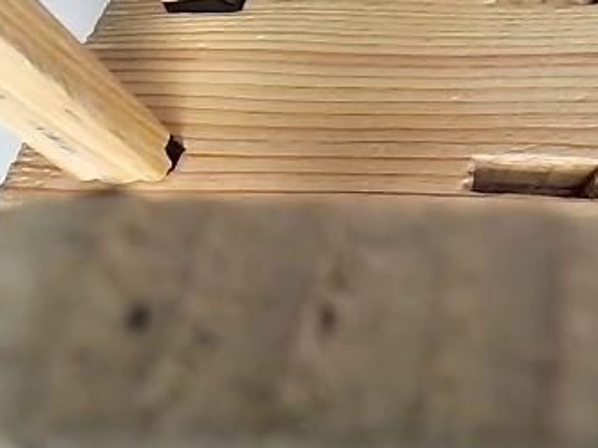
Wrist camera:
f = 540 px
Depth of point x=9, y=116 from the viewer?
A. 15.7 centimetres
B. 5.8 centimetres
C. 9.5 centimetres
A
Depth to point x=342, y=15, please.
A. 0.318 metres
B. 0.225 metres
B
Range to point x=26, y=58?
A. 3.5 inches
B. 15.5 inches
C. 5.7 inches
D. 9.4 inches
C
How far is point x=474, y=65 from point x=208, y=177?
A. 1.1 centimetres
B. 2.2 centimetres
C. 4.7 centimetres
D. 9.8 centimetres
D
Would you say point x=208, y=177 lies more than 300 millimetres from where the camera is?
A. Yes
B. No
B
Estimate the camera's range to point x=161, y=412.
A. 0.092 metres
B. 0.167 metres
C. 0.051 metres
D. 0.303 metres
C
